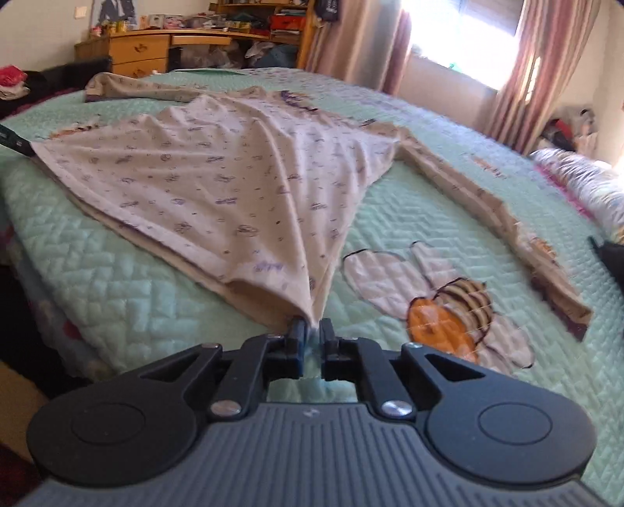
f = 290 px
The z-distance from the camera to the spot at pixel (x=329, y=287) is 18 centimeters.
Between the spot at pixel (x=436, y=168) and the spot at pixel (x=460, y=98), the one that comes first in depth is the spot at pixel (x=436, y=168).
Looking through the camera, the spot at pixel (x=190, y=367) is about 7 centimeters away.
